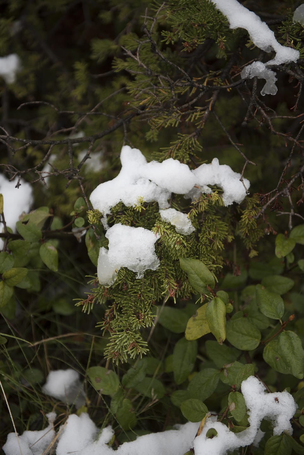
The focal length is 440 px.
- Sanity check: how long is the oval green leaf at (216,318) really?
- 3.9 centimeters.
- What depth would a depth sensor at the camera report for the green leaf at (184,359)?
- 45.6 centimeters.
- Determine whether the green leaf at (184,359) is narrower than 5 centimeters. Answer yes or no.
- Yes.
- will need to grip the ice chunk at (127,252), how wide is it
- 6.0 centimeters.
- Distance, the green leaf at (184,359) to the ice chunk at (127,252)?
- 15.3 centimeters.
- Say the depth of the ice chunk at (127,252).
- 37.1 centimeters.
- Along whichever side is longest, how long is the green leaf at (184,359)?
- 4.6 centimeters.
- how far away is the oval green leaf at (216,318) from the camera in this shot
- 37.3 centimeters.
